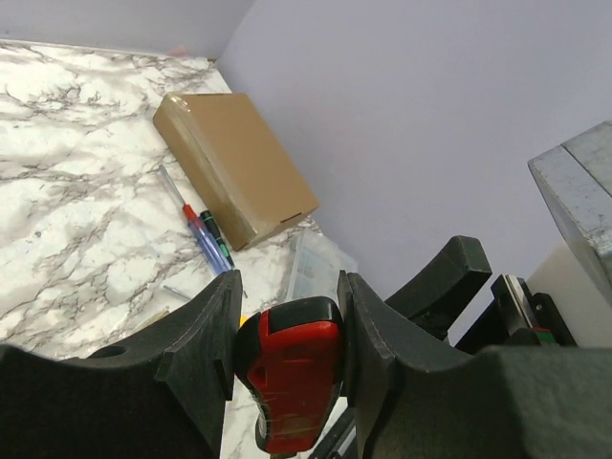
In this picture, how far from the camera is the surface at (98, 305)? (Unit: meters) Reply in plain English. Along the camera's viewing axis, the surface at (98, 305) is 0.430 m out.
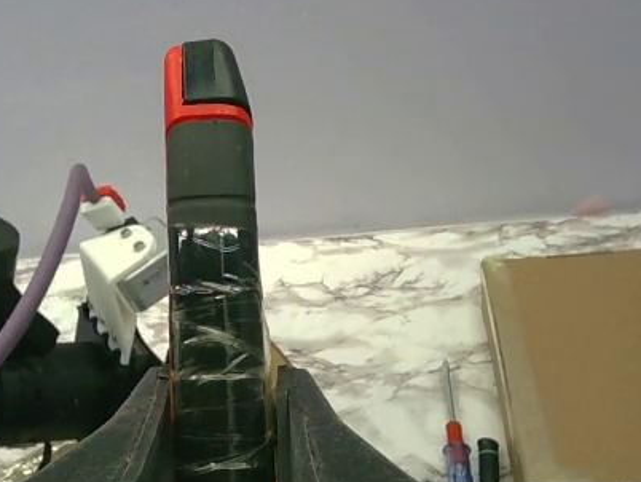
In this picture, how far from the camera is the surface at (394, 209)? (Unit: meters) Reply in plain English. Along the camera's viewing axis, the surface at (394, 209) is 0.814 m out.
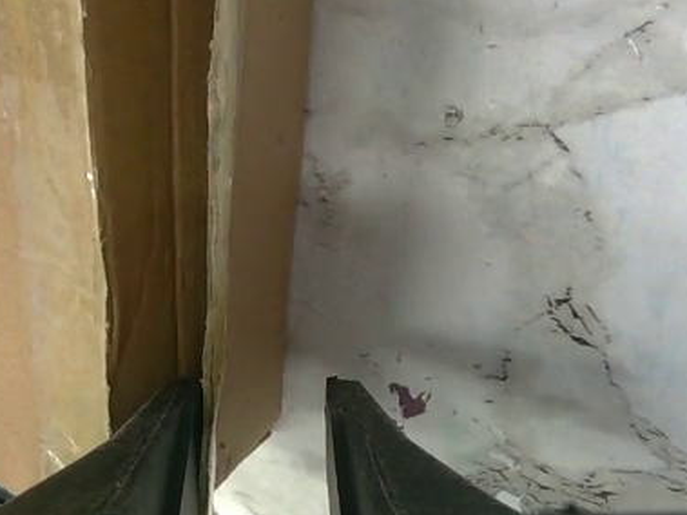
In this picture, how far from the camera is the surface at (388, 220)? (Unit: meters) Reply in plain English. Along the camera's viewing axis, the surface at (388, 220) is 0.159 m out.
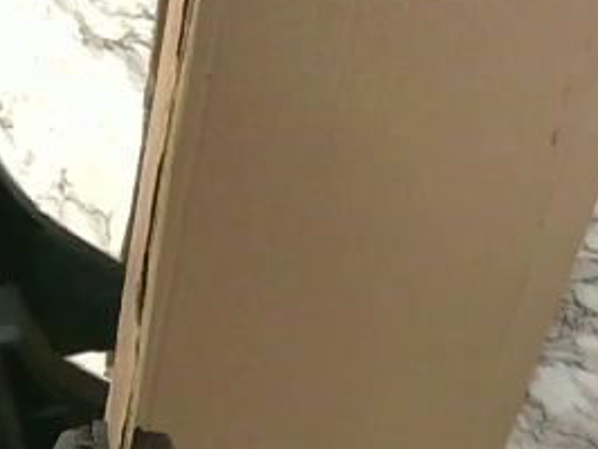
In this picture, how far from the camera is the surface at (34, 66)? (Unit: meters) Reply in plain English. Along the camera's viewing axis, the surface at (34, 66) is 0.591 m out.
